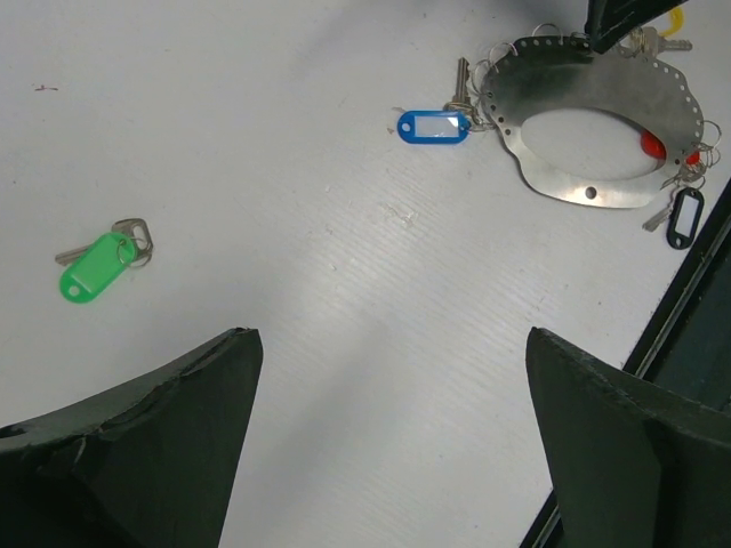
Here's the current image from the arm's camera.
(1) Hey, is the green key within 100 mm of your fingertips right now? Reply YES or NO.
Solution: NO
